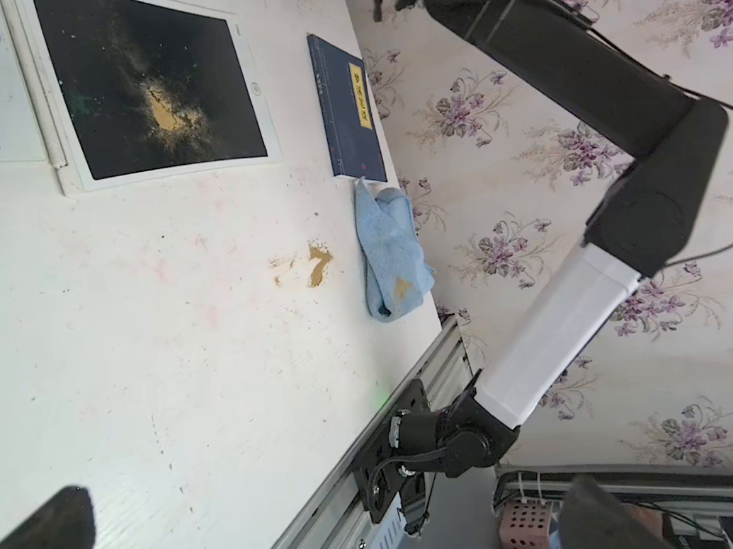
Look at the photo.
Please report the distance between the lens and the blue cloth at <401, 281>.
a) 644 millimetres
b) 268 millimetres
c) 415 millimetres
a) 644 millimetres
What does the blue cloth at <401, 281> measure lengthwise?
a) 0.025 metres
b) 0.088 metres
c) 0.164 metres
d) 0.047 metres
c) 0.164 metres
